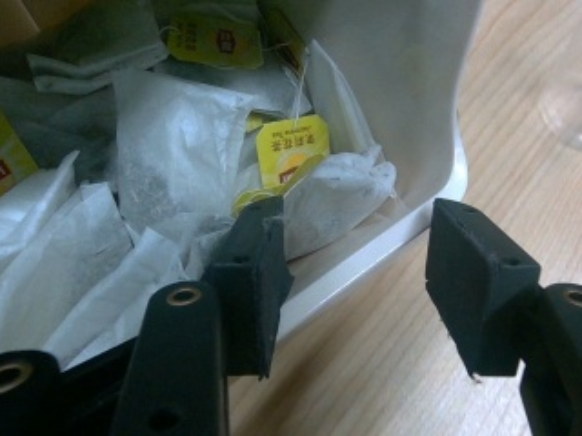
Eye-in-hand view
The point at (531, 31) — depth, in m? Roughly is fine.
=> About 0.22 m.
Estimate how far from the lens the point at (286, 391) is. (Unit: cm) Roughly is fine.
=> Approximately 15 cm.
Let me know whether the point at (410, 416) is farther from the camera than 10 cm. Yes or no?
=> yes
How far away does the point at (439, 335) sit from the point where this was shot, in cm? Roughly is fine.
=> The point at (439, 335) sits about 15 cm away.
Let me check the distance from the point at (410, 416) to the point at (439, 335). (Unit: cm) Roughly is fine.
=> I get 3 cm.
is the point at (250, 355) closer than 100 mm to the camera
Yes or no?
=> yes
